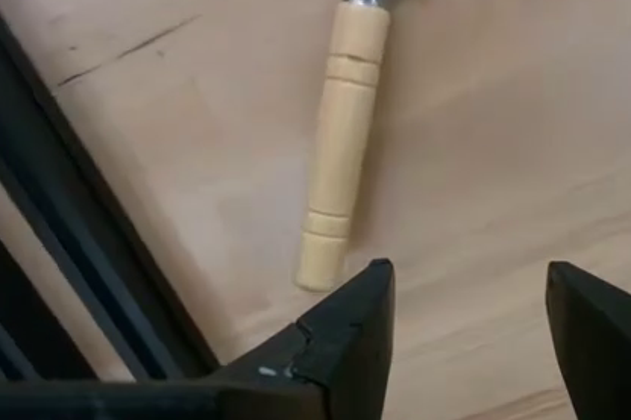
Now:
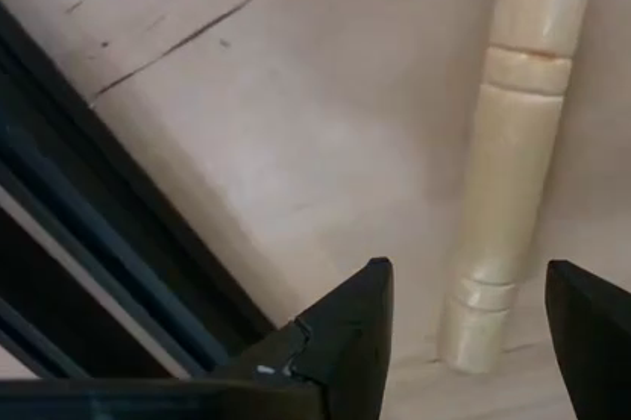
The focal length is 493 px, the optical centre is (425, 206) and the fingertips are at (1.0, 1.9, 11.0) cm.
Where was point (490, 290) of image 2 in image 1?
[331, 220]
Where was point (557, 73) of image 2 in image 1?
[371, 72]
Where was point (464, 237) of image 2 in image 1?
[312, 182]
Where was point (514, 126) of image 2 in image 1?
[342, 103]
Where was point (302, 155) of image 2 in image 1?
[208, 137]
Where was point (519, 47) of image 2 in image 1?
[345, 55]
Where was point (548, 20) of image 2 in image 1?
[362, 39]
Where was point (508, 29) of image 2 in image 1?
[338, 44]
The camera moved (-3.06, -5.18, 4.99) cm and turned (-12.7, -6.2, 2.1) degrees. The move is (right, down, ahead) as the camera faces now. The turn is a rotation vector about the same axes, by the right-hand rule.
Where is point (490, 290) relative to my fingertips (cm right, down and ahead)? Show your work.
Match in image 1: (331, 220)
Lens distortion: small
With the camera's turn undone = (331, 220) rotated by (12.7, 6.2, -2.1) degrees = (383, 113)
Shift in y = 113 - 290 = -177 px
Pixels from centre = 113 - 206 = -93 px
Depth = (focal length * move down - pixels from centre * move ahead) / shift = (493 * (-5.18) - (-93) * 4.99) / (-177) = (-2553.74 - (-464.07)) / (-177) = -2089.67 / (-177) = 11.8 cm
Right of the camera = (x - centre x) * depth / focal length = (490 - 425) * 11.8 / 493 = 1.6 cm
Down from the camera = (y - centre y) * depth / focal length = (290 - 206) * 11.8 / 493 = 2.0 cm
From the fingertips = (right, down, depth) - fingertips = (1.6, 2.0, 11.8) - (1.0, 1.9, 11.0) = (0.6, 0.1, 0.8) cm
Is that point where the fingertips would close? maybe
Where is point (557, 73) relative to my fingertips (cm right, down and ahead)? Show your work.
Match in image 1: (371, 72)
Lens distortion: small
With the camera's turn undone = (371, 72) rotated by (12.7, 6.2, -2.1) degrees = (415, -52)
Shift in x = 415 - 557 = -142 px
Pixels from centre = 415 - 425 = -10 px
Depth = (focal length * move right - pixels from centre * move ahead) / shift = (493 * (-3.06) - (-10) * 4.99) / (-142) = (-1508.58 - (-49.9)) / (-142) = -1458.68 / (-142) = 10.3 cm
Right of the camera = (x - centre x) * depth / focal length = (557 - 425) * 10.3 / 493 = 2.8 cm
Down from the camera = (y - centre y) * depth / focal length = (73 - 206) * 10.3 / 493 = -2.8 cm
From the fingertips = (right, down, depth) - fingertips = (2.8, -2.8, 10.3) - (1.0, 1.9, 11.0) = (1.8, -4.7, -0.7) cm
Is that point where the fingertips would close? no
